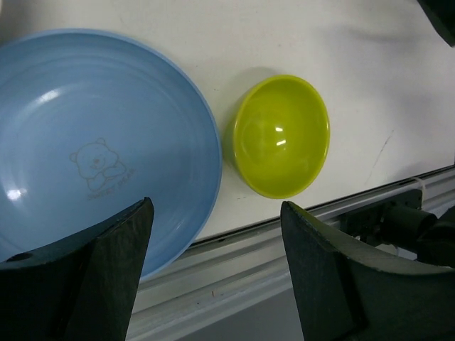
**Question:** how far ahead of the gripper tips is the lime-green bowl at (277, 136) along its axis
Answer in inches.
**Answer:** It's 5 inches.

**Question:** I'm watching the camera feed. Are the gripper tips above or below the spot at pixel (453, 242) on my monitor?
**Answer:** The gripper tips appear above the spot at pixel (453, 242) in the 2D image.

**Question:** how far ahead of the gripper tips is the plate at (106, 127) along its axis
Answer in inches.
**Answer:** It's 4 inches.

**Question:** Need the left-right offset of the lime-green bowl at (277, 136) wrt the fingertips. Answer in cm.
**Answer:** About 6 centimetres to the right.

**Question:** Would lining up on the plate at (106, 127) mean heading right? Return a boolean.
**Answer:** False

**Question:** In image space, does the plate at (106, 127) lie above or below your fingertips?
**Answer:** The plate at (106, 127) appears above the fingertips in the image.

